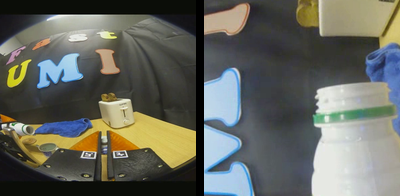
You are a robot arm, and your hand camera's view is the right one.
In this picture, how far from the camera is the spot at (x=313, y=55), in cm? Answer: approximately 56.8 centimetres
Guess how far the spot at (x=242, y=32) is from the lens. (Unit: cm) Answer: approximately 60.7 centimetres
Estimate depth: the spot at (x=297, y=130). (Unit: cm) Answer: approximately 52.1 centimetres
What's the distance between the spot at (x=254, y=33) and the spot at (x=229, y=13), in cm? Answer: approximately 15.8 centimetres
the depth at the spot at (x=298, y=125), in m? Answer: approximately 0.524 metres
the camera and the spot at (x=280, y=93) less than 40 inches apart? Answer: yes
